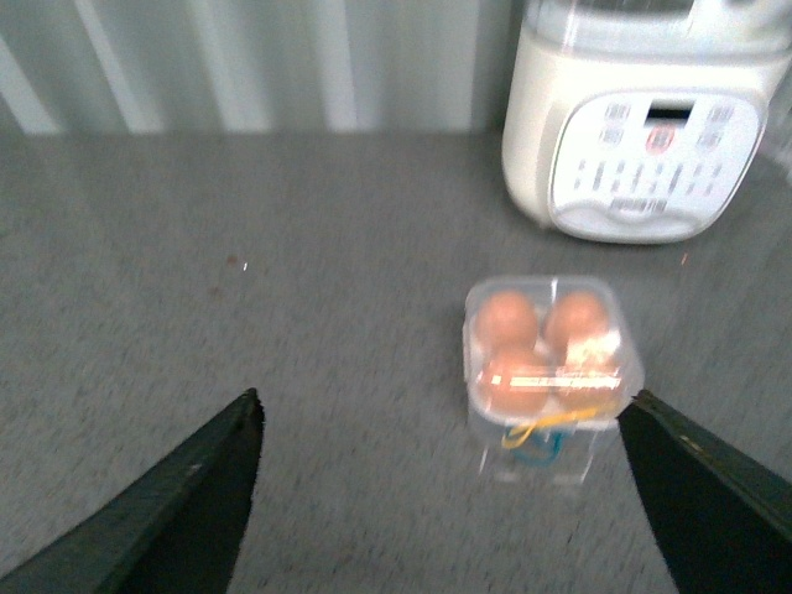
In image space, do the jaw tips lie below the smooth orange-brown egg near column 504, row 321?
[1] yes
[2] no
[1] yes
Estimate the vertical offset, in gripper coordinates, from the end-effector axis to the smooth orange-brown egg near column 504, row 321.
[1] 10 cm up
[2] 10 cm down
[2] 10 cm down
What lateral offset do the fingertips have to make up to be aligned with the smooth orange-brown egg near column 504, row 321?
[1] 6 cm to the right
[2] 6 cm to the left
[1] 6 cm to the right
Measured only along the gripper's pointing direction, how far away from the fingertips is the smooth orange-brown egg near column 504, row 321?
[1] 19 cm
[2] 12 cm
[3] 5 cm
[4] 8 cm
[1] 19 cm
